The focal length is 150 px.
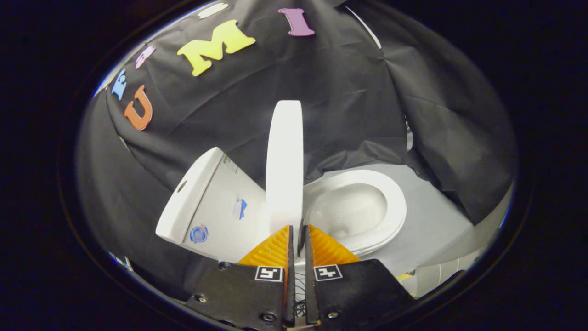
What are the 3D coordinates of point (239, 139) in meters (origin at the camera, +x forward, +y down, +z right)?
(0.923, -0.212, -0.396)

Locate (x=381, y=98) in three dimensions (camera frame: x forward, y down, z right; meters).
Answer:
(0.734, -0.505, 0.532)

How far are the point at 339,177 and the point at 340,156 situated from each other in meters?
0.67

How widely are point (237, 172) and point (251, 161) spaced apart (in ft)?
1.99

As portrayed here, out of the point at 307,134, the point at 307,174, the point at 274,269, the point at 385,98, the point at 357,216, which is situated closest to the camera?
the point at 274,269

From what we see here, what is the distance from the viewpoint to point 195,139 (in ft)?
2.60

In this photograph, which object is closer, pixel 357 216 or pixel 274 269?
pixel 274 269

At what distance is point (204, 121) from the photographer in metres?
0.74

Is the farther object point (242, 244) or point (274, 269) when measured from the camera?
point (242, 244)

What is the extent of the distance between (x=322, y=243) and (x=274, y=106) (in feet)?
2.94

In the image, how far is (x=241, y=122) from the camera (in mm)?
840

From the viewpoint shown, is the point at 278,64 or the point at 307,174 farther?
the point at 307,174

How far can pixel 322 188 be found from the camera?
20.83 inches

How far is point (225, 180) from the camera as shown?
0.41 metres

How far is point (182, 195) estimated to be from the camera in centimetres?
26.6

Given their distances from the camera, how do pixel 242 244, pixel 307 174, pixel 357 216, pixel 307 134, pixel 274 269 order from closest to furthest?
pixel 274 269, pixel 242 244, pixel 357 216, pixel 307 134, pixel 307 174

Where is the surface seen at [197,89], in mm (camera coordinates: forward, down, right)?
(585, -519, -588)

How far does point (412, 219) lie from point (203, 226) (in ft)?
3.07

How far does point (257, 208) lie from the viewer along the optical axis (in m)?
0.50

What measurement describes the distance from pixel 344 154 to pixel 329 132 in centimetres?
26.2

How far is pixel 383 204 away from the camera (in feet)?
1.43

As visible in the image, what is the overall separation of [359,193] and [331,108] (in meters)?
0.69

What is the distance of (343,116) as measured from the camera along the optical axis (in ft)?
3.10
